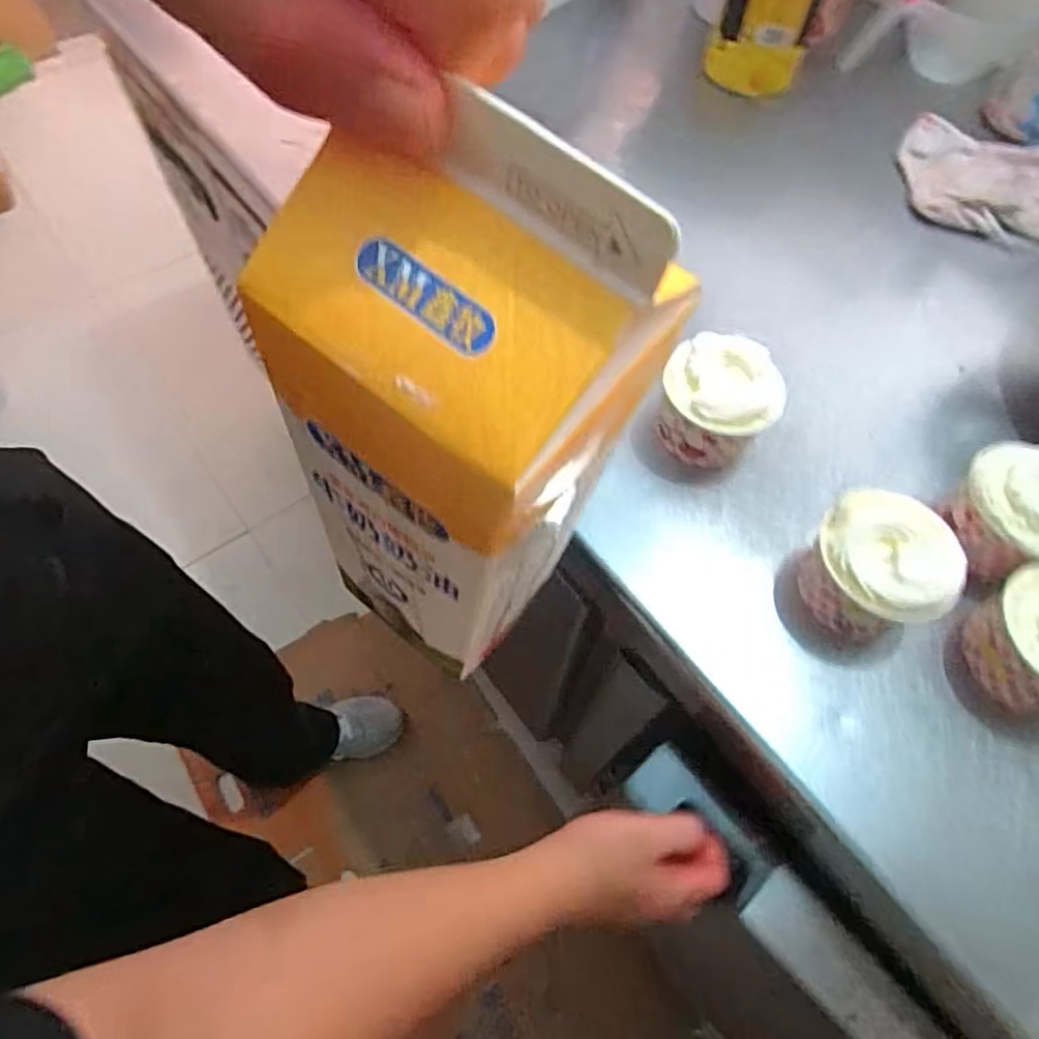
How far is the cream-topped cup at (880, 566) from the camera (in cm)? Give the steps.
Opposite edges: (796, 566), (967, 566)
True size ≈ 10.5 cm
Apparent size = 967 - 796 = 171 px
Focal length ≈ 660 px
Depth = focal length · true size / apparent size = 660 · 10.5 / 171 = 40.5 cm
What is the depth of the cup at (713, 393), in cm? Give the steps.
Opposite edges: (717, 332), (717, 470)
True size ≈ 9.7 cm
Apparent size = 470 - 332 = 138 px
Depth = focal length · true size / apparent size = 660 · 9.7 / 138 = 46.4 cm
